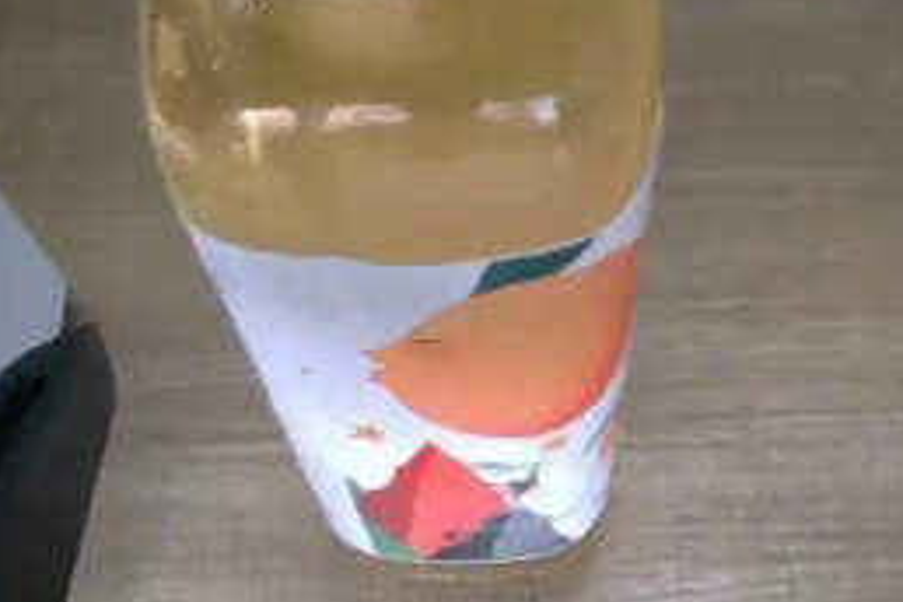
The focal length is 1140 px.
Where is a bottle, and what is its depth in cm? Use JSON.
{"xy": [404, 103], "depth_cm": 12.3}
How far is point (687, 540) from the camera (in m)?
0.250
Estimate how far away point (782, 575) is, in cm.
24.6
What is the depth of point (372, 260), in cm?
13.7
